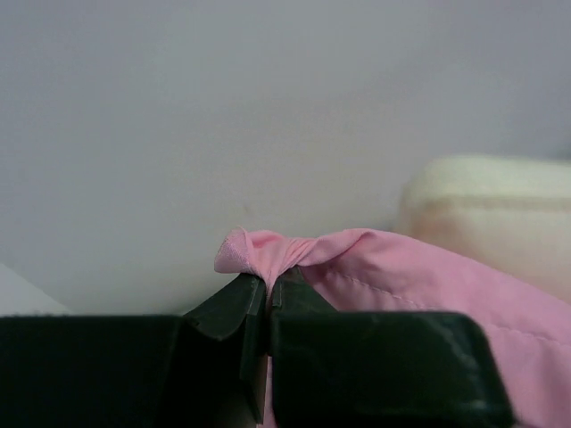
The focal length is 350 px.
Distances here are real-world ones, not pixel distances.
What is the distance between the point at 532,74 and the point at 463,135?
133 mm

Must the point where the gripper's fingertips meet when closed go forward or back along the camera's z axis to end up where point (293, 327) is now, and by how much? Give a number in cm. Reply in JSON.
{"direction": "back", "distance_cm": 11.7}

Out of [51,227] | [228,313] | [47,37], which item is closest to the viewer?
[228,313]

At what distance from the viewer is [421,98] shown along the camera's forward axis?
0.529 m

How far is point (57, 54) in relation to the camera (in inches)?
13.76

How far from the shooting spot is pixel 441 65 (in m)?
0.496

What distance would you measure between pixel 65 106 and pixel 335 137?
35.3 cm

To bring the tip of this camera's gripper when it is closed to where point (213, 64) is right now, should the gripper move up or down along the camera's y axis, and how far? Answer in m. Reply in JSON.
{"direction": "up", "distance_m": 0.195}

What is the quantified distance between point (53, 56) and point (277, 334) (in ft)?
1.419

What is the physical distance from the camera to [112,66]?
1.219 feet

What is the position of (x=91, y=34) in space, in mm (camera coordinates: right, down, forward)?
(-197, -186, 346)

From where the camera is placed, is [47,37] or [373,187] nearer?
[47,37]

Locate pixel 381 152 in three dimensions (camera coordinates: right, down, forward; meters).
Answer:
(0.156, -0.112, 0.582)

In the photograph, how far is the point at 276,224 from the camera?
0.627m

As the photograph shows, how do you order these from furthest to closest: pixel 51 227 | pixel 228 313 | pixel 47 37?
1. pixel 51 227
2. pixel 47 37
3. pixel 228 313

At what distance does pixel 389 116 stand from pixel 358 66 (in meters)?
0.107

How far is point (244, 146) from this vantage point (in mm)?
493

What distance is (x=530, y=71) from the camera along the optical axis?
1.822 ft

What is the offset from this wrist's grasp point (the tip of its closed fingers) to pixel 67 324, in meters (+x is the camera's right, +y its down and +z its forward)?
(-0.015, -0.006, -0.117)

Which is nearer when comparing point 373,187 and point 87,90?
point 87,90

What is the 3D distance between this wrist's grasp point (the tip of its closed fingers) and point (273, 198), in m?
0.435

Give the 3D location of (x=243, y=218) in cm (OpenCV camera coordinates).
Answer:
(-7.6, 0.0, 59.4)

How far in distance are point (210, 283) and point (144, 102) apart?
1.276ft

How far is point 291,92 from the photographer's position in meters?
0.456

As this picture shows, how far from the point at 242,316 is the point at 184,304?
0.684 m

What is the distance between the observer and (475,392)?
0.094ft
